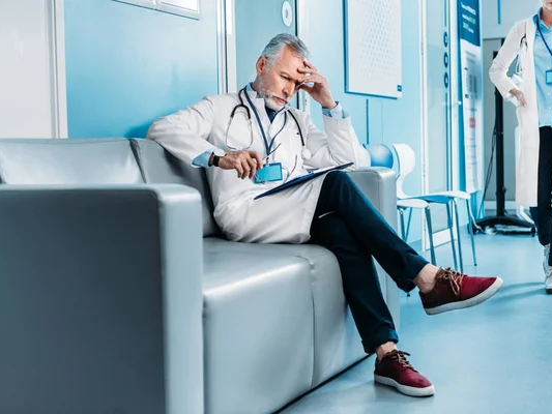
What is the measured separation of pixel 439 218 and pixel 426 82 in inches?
43.9

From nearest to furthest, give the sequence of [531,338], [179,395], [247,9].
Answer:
1. [179,395]
2. [531,338]
3. [247,9]

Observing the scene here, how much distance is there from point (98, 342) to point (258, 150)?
1.27 m

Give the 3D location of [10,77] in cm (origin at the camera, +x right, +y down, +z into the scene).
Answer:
(-81, -40, 236)

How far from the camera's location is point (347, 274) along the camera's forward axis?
8.05 feet

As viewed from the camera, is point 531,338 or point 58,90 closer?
point 58,90

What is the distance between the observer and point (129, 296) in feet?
5.42

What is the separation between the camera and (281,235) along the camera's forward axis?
8.45 feet

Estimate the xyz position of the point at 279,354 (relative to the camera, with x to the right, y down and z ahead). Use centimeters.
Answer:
(1, 40, 210)

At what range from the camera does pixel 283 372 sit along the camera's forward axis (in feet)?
6.98

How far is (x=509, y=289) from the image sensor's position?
4073mm

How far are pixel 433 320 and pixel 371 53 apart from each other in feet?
7.17

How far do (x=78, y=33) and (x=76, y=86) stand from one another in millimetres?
175

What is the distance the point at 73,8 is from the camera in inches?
99.9

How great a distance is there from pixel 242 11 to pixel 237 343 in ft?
6.61

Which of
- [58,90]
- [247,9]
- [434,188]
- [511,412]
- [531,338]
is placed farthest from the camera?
[434,188]

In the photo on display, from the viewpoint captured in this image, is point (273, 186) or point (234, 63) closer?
point (273, 186)

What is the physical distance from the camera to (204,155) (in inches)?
99.1

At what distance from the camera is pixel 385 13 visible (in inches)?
205

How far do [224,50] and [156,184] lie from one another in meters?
1.78

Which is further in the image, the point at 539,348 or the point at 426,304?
the point at 539,348

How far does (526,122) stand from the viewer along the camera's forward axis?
4237 mm

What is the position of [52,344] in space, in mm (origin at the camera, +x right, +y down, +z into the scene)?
(-511, 313, 1756)
